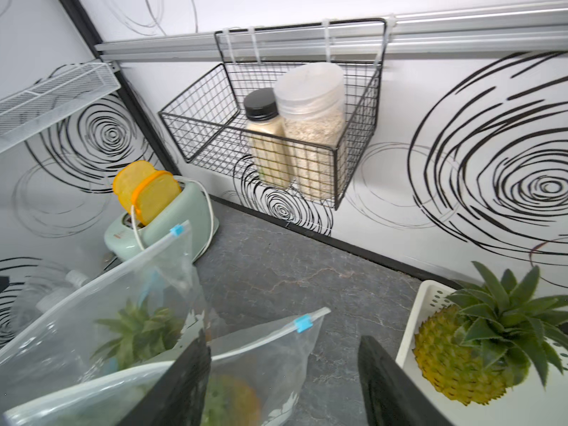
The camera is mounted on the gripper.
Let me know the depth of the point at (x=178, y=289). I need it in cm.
The depth is 33.6cm.
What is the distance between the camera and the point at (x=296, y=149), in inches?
Approximately 9.6in.
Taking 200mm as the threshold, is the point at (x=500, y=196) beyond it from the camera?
yes
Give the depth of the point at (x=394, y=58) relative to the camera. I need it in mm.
The point at (x=394, y=58) sits about 304mm away.
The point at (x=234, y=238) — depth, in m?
Maybe 0.664m.
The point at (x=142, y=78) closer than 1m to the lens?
yes
